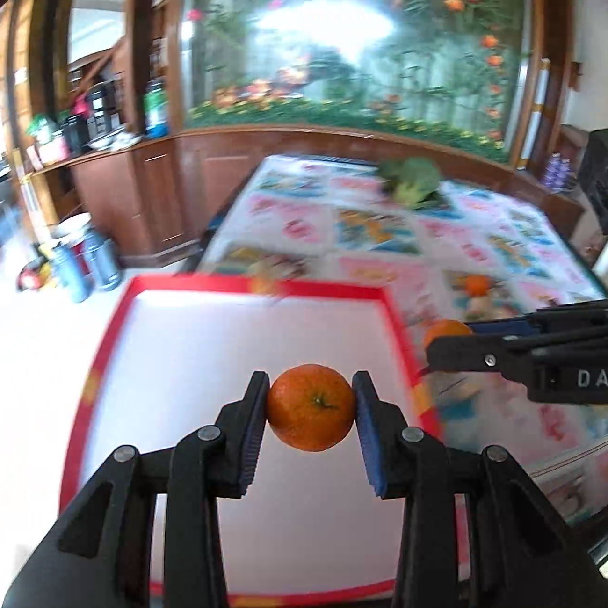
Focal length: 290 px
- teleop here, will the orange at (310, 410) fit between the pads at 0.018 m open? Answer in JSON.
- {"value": false}
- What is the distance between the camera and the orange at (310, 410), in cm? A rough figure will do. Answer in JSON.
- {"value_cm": 10}
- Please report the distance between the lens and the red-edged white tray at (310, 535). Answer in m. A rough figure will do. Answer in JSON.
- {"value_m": 0.14}
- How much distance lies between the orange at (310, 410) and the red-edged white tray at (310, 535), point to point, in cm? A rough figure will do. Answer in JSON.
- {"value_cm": 11}
